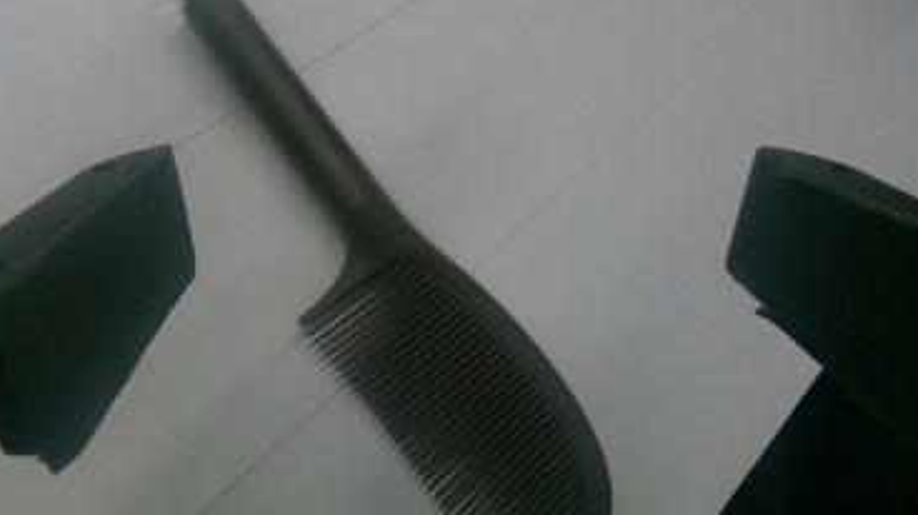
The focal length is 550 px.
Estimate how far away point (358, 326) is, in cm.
16.7
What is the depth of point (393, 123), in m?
0.192
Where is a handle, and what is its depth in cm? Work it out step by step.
Pixel: (331, 168)
Edge pixels: (262, 119), (304, 87)
Span in the image = sqrt((304 - 262)**2 + (119 - 87)**2) = 53 px
Real span ~ 1.7 cm
Depth = focal length * real span / span in the image = 550 * 1.7 / 53 = 17.6 cm
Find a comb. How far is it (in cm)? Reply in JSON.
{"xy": [433, 356], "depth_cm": 16.8}
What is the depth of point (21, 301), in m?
0.056
